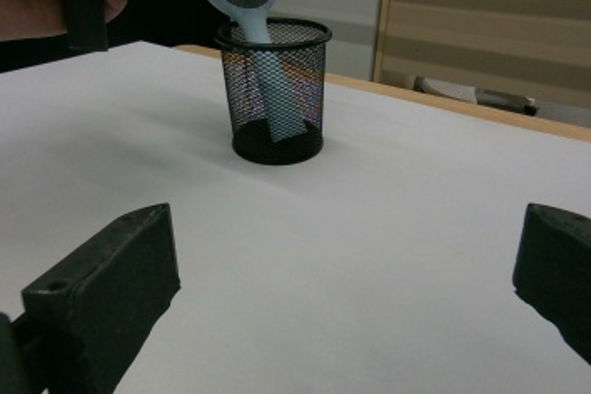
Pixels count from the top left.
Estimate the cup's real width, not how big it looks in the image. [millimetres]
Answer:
Roughly 76 mm
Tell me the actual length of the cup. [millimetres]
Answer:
Roughly 125 mm
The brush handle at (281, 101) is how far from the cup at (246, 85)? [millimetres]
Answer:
Roughly 28 mm
